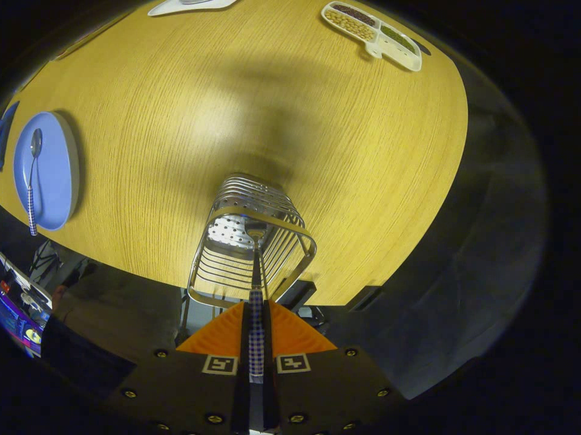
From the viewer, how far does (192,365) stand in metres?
0.051

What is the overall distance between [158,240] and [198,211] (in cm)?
8.0

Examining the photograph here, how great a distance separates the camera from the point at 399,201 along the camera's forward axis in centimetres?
26.1

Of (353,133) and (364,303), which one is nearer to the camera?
(353,133)

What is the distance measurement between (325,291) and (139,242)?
12.68 inches

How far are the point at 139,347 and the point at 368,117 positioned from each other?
58.1cm

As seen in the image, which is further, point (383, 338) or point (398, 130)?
point (383, 338)

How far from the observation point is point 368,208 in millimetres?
256

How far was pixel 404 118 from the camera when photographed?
0.644ft

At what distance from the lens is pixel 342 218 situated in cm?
25.7

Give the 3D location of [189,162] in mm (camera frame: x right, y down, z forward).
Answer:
(-104, -69, 182)

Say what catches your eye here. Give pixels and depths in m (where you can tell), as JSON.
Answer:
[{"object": "fork", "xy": [256, 284]}, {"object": "round-cornered wooden bench", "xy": [229, 121], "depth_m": 0.171}, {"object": "wire cutlery holder", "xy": [251, 242]}, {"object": "blue plate", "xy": [54, 176]}, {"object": "white divided tray", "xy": [374, 34]}]

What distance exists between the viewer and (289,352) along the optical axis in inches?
2.84

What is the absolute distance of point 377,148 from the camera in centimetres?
21.4

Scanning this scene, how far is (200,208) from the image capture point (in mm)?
212

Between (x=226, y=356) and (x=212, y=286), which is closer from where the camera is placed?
(x=226, y=356)

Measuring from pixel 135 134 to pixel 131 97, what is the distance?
0.055 m

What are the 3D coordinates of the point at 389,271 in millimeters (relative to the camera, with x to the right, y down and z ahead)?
(200, 118, 346)
